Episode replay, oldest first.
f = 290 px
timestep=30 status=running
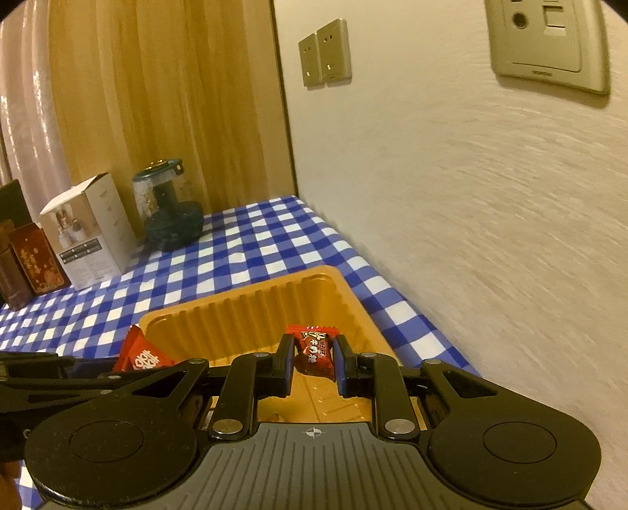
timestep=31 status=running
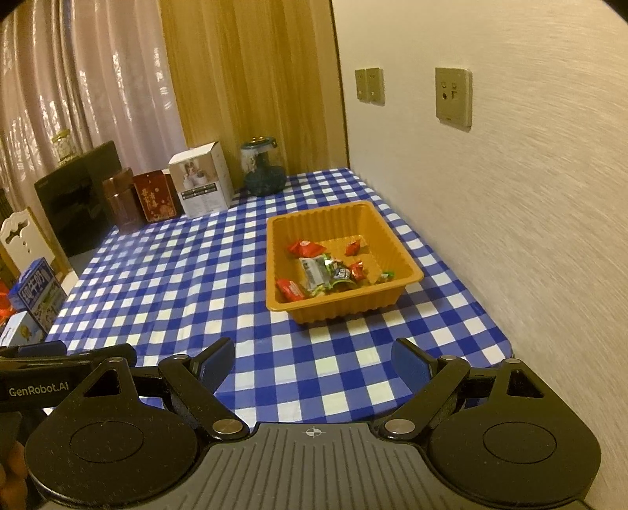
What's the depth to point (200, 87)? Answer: 71 cm
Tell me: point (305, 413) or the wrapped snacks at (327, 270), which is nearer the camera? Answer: point (305, 413)
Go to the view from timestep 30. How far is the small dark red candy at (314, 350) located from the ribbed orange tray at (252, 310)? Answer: 17 cm
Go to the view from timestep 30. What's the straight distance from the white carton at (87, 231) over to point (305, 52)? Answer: 49 cm
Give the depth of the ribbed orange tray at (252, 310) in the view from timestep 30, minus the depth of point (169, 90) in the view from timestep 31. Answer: -102 cm
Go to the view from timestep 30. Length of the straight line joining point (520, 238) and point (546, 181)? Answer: 5 cm
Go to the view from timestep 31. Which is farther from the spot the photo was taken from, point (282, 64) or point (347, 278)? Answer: point (282, 64)
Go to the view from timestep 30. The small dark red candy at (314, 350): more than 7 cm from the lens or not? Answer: yes
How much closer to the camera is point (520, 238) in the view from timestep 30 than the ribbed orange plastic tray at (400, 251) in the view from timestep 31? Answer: 27 cm
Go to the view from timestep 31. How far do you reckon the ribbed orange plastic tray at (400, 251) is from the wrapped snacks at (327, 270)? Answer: 12 cm
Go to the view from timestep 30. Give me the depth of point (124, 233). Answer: 52 cm
